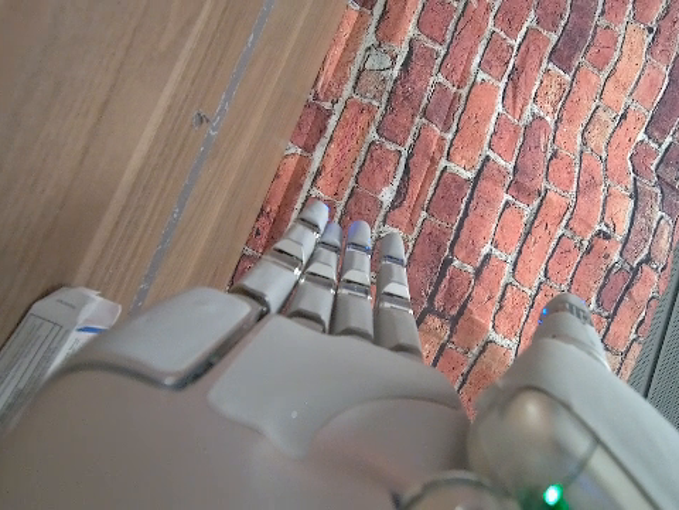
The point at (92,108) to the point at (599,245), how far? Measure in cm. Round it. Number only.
77
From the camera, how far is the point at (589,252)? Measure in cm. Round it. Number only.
58
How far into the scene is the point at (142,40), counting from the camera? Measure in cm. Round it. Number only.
20
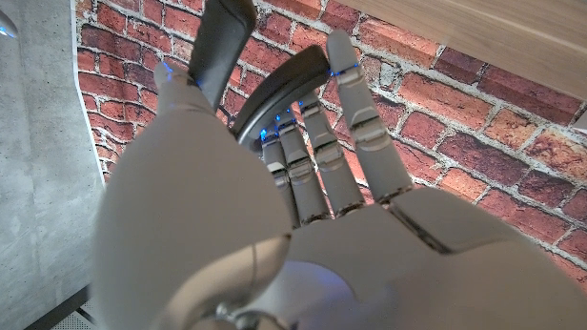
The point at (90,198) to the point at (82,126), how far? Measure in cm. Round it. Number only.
34
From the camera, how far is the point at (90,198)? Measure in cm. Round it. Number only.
97
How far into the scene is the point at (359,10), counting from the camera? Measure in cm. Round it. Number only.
50
